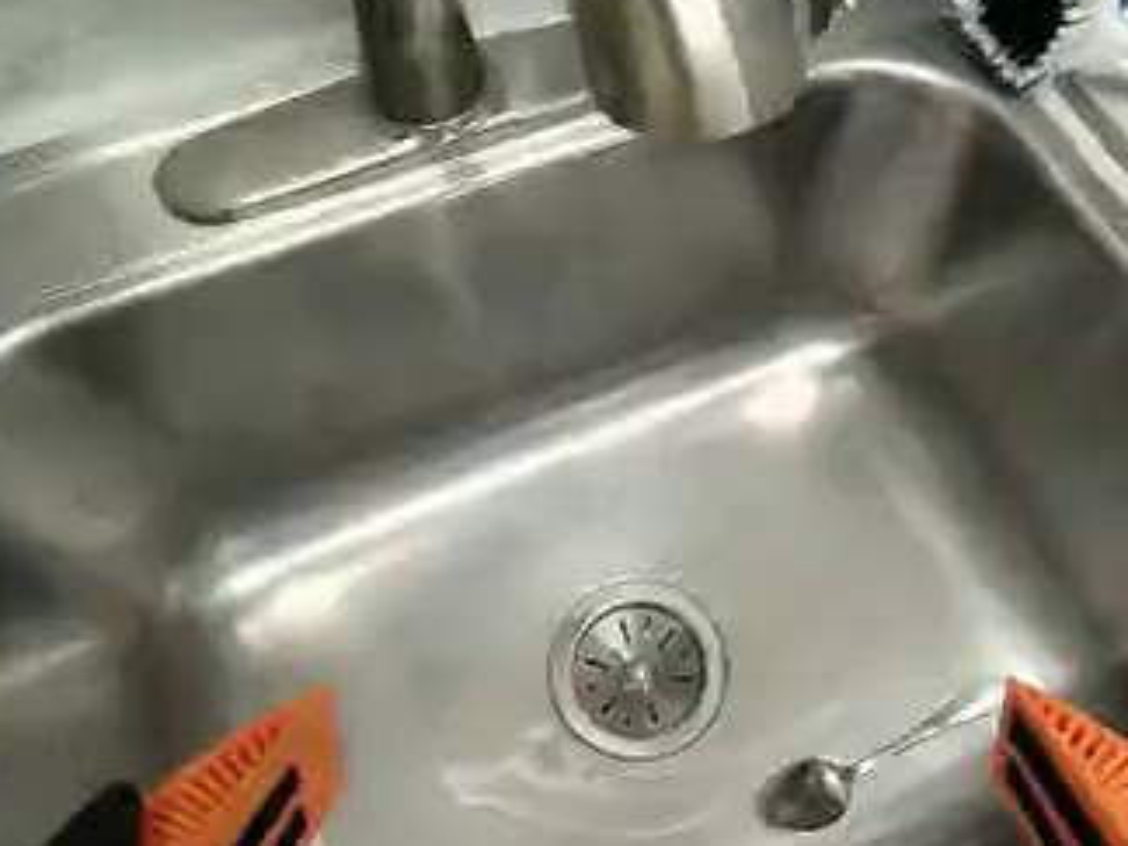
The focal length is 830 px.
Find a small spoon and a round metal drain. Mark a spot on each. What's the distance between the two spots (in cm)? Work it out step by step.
Small spoon: at (809, 792), depth: about 47.5 cm
Round metal drain: at (638, 666), depth: about 50.4 cm
Offset across the image: about 11.8 cm
Depth offset = 50.4 - 47.5 = 2.9 cm
Distance = sqrt(offset across the image^2 + depth offset^2) = sqrt(11.8^2 + 2.9^2) = 12.2 cm
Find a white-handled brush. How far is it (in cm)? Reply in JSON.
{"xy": [1039, 22], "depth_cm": 39.9}
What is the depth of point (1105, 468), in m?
0.456
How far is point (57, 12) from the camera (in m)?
0.369
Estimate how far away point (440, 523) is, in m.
0.531
